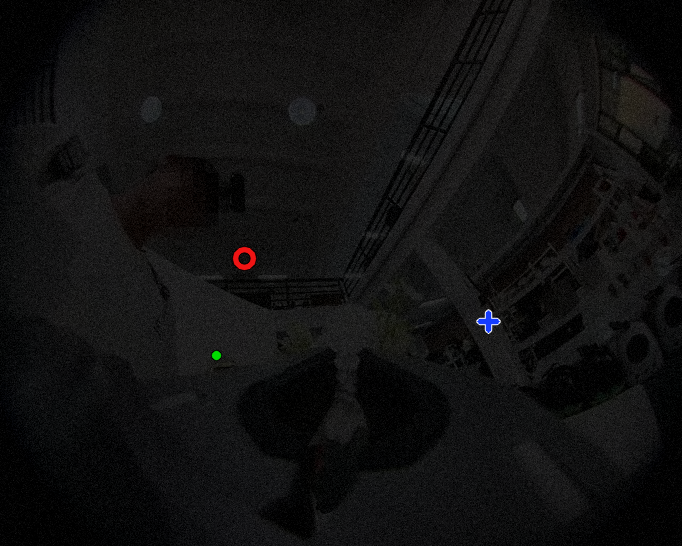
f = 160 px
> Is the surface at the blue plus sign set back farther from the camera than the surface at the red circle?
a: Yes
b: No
b
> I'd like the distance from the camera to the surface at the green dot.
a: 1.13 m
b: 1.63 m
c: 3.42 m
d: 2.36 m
a
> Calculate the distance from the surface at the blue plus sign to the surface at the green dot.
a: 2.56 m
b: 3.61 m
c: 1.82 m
a
